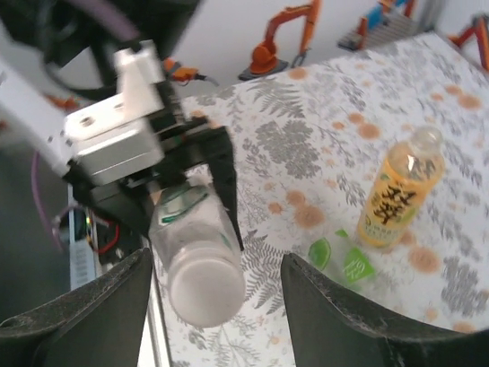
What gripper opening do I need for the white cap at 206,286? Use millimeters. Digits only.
38
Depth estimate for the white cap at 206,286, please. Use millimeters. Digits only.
176
